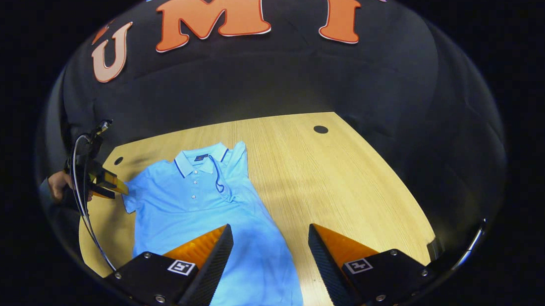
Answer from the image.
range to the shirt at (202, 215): 0.270 meters
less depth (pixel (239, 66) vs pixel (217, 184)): pixel (217, 184)
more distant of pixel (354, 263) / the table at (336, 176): the table at (336, 176)
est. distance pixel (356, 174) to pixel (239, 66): 0.480 meters
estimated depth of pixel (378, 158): 0.414 meters
